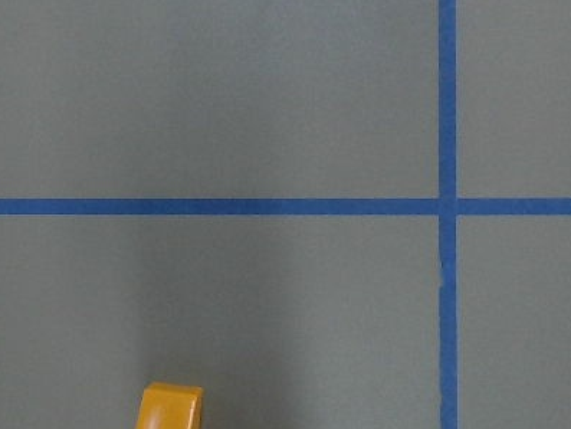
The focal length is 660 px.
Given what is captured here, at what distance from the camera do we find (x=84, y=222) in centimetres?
40.5

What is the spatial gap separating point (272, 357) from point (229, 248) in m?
0.070

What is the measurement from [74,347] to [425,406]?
21.2 cm

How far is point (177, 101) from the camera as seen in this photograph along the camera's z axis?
403 millimetres

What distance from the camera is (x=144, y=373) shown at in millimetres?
401

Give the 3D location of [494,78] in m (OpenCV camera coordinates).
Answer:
(0.121, -0.079, 0.391)

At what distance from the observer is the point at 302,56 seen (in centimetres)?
39.8

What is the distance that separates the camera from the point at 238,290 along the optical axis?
39.8 cm

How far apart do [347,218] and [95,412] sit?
19.2cm

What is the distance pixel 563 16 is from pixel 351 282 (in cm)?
19.7

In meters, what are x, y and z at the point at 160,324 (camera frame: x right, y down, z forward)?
(-0.076, 0.066, 0.401)

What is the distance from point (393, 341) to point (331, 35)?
0.607ft

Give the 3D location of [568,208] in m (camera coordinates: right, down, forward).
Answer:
(0.162, -0.004, 0.387)

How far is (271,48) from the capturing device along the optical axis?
400 millimetres

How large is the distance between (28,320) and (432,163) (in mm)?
263

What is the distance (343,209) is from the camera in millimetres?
395

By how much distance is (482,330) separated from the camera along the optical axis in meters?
0.389

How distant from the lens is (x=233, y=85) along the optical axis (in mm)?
401
